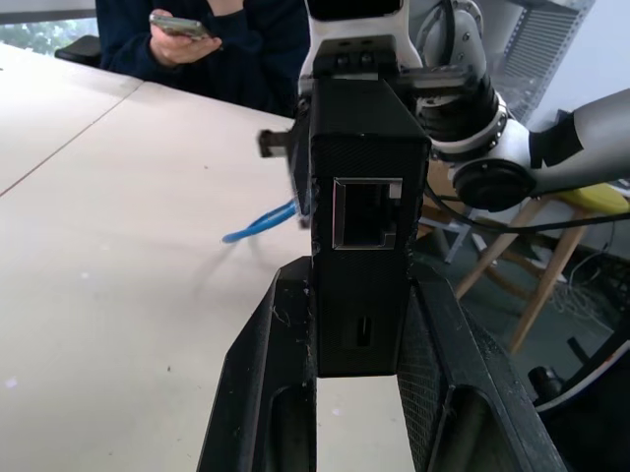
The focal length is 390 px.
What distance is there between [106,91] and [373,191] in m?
0.621

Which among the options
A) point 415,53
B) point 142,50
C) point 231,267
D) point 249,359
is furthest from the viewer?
point 142,50

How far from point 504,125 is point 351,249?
27.3 cm

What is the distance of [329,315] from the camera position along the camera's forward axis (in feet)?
0.271

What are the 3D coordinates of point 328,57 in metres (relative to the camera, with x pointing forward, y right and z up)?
(0.184, 0.006, 0.088)

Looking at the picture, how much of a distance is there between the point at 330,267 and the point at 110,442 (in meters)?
0.183

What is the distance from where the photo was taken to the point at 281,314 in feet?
0.241

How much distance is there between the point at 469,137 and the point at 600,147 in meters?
0.092

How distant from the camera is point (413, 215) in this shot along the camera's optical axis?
7.7cm

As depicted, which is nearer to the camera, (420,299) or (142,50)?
(420,299)

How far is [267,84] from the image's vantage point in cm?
79.0

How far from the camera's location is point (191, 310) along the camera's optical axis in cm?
27.7

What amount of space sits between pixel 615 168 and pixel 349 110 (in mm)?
292

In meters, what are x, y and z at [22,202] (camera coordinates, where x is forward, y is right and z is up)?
(0.318, -0.245, 0.033)

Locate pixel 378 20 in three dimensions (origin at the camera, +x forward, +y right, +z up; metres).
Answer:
(0.191, 0.031, 0.111)

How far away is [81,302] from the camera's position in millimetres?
255

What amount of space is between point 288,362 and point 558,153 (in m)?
0.311

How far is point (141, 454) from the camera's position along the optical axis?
0.630ft

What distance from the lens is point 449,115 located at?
0.925ft

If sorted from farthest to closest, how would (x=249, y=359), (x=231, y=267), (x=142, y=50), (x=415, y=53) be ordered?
(x=142, y=50)
(x=231, y=267)
(x=415, y=53)
(x=249, y=359)

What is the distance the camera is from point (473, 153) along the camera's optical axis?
0.999ft

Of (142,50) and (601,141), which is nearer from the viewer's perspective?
(601,141)
